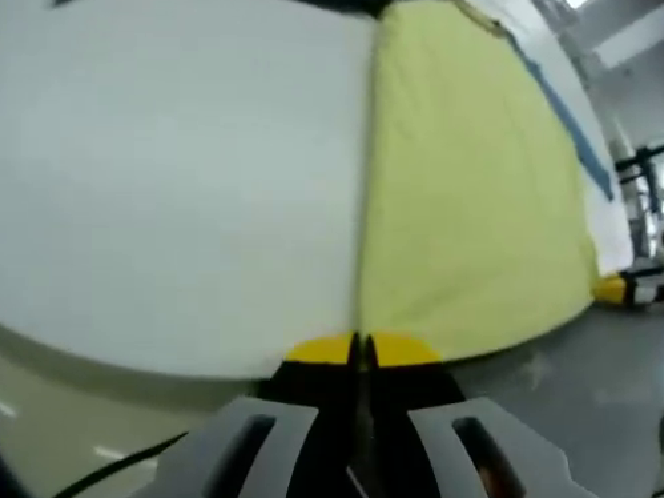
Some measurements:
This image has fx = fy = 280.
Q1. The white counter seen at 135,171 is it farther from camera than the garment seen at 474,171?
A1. No

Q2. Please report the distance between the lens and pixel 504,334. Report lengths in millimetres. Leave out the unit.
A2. 165

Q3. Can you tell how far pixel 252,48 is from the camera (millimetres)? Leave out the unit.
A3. 128

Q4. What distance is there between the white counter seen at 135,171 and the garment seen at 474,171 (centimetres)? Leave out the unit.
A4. 20.4

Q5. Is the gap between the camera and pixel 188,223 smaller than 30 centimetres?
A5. Yes

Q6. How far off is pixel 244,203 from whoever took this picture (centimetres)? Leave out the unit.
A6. 11.8

